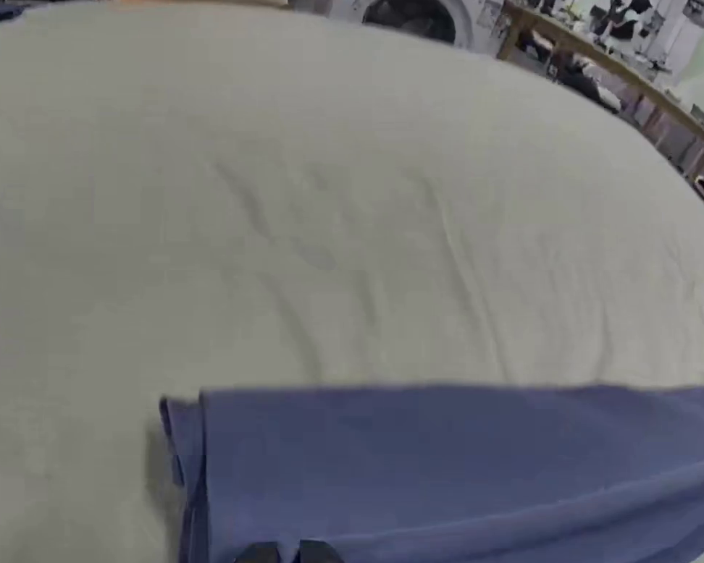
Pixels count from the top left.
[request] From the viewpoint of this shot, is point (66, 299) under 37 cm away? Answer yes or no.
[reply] Yes.
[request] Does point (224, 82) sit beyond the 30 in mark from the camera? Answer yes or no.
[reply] No.
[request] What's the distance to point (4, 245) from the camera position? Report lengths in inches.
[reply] 7.8 in.
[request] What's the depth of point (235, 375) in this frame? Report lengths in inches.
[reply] 7.8 in.
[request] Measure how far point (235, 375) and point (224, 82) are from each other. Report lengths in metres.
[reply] 0.362 m.
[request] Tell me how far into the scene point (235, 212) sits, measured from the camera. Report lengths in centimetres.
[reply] 27.5 cm.
